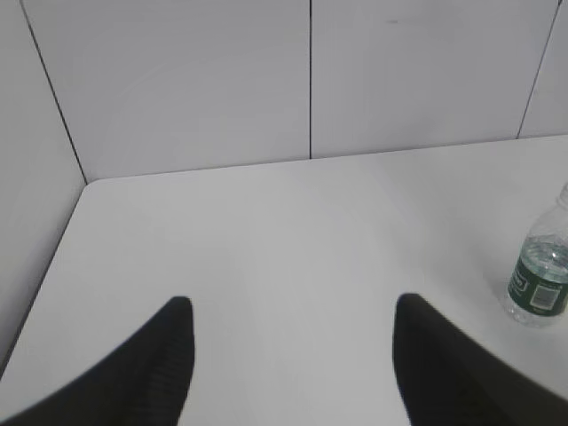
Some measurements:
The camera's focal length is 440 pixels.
Determine the distance from the surface at (39, 397) to the surface at (215, 116). Give it in centimetres. Roughly is fine. Reply in plain English. Looks like 45 cm.
What's the as-the-crow-flies distance from the surface at (358, 393) to the surface at (553, 150)? Give it in centimetres. Roughly is fine. Reply in plain English. The distance is about 60 cm.
Between the surface at (247, 50) and the surface at (477, 240), how far is it? Give it in centimetres. Roughly is fine. Reply in plain English. Around 42 cm.
